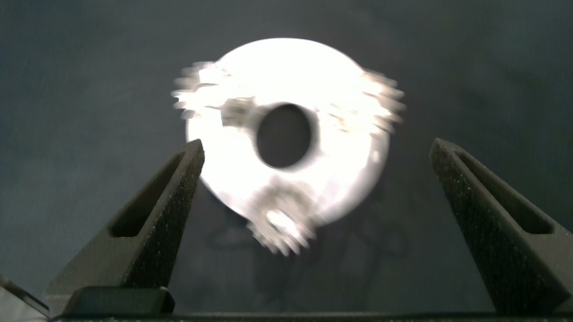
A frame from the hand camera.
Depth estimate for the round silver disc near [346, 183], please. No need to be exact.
22 centimeters
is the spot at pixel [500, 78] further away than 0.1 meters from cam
yes
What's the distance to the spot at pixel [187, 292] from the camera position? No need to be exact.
24 centimeters
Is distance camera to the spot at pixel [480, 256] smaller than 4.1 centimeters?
no
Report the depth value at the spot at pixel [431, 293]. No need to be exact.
24 centimeters
